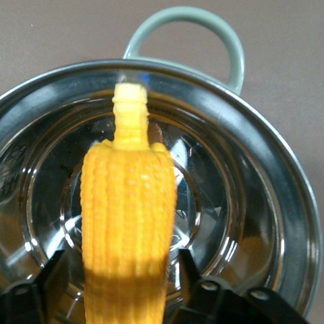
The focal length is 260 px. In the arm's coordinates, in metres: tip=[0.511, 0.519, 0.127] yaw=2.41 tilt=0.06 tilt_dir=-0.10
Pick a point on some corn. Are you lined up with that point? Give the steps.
Corn: at (127, 223)
Where the gripper would land: (123, 258)
Gap right in the picture ≈ 0.004 m
Gap up in the picture ≈ 0.029 m
Picture right, in the arm's axes = (cos(yaw), sin(yaw)) = (cos(2.41), sin(2.41)) = (-0.744, 0.668)
Picture up, in the arm's axes = (-sin(yaw), cos(yaw)) = (-0.668, -0.744)
Move = gap right × picture right + gap up × picture up = 0.004 × (-0.744, 0.668) + 0.029 × (-0.668, -0.744) = (-0.022, -0.019) m
Goal = tip + move = (0.511, 0.519) + (-0.022, -0.019) = (0.489, 0.500) m
Distance to move = √((-0.022)² + (-0.019)²) = 0.029 m
Lined up (within 0.02 m)? 0.029 ≥ 0.02, so no
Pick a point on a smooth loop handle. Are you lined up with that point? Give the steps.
Smooth loop handle: at (187, 37)
Where the gripper would land: (123, 258)
Gap right in the picture ≈ 0.054 m
Gap up in the picture ≈ 0.168 m
Picture right, in the arm's axes = (cos(yaw), sin(yaw)) = (cos(2.41), sin(2.41)) = (-0.744, 0.668)
Picture up, in the arm's axes = (-sin(yaw), cos(yaw)) = (-0.668, -0.744)
Move = gap right × picture right + gap up × picture up = 0.054 × (-0.744, 0.668) + 0.168 × (-0.668, -0.744) = (-0.152, -0.089) m
Goal = tip + move = (0.511, 0.519) + (-0.152, -0.089) = (0.359, 0.430) m
Distance to move = √((-0.152)² + (-0.089)²) = 0.176 m
Lined up (within 0.02 m)? 0.176 ≥ 0.02, so no
